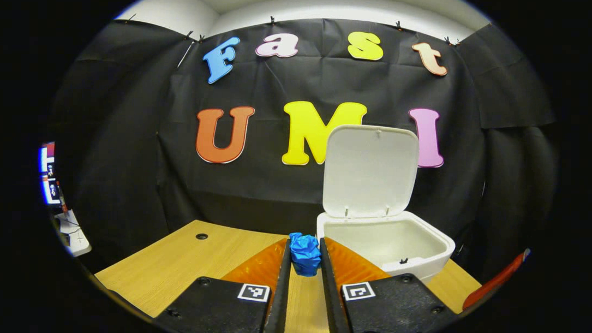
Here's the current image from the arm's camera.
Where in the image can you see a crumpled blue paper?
(304, 253)
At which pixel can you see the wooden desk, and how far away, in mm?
(189, 261), 381 mm
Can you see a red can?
no
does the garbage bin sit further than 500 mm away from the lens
no
